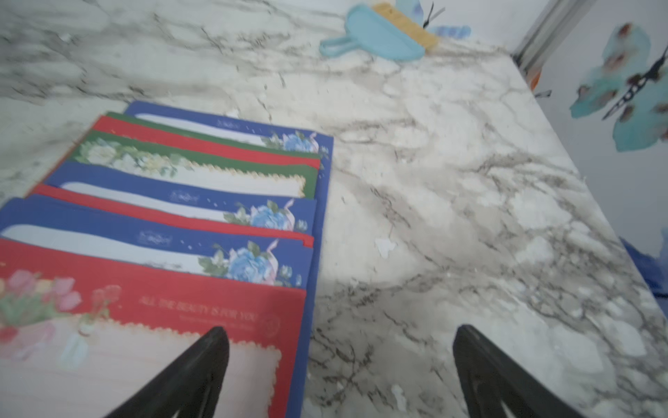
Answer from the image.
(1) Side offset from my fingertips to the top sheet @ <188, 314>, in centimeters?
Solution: 8.0 centimeters to the left
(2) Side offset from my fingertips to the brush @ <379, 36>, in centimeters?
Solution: 5.3 centimeters to the right
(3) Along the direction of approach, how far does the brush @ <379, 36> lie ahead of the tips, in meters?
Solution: ~0.297 meters
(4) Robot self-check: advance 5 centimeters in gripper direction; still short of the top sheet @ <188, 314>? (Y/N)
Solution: N
